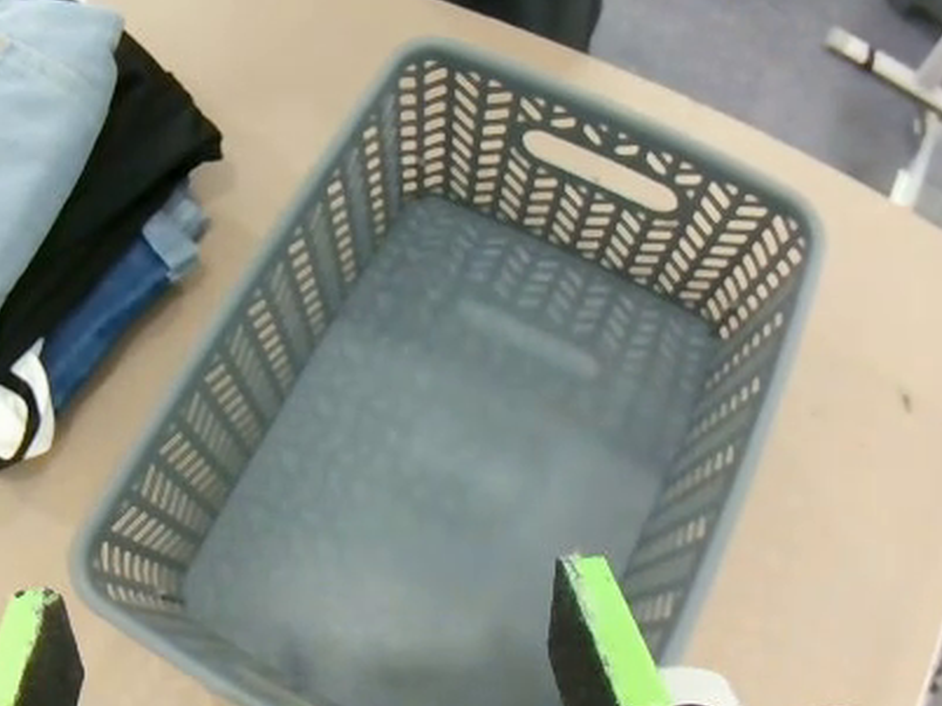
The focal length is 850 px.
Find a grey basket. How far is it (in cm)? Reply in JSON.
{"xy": [483, 367], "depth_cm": 46.0}
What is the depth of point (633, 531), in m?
0.42
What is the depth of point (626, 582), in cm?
40.8
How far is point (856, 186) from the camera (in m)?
0.50
